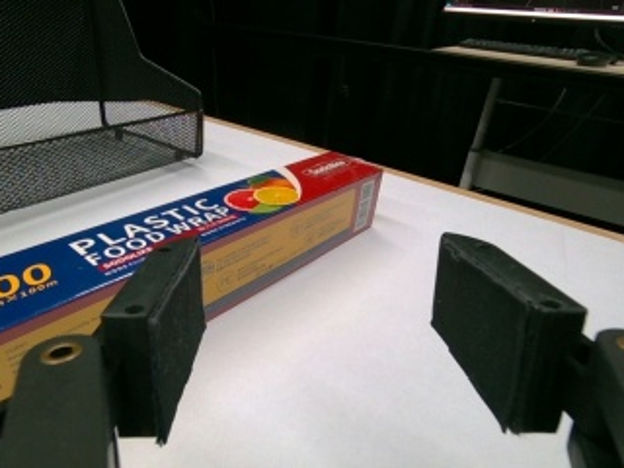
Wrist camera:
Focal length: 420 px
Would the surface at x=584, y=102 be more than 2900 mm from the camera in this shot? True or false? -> False.
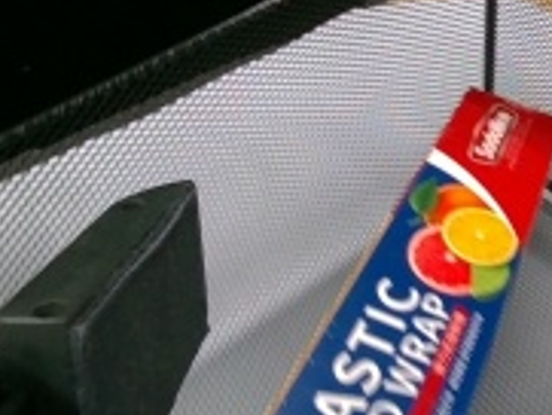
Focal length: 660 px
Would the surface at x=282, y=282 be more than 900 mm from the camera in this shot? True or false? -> False.
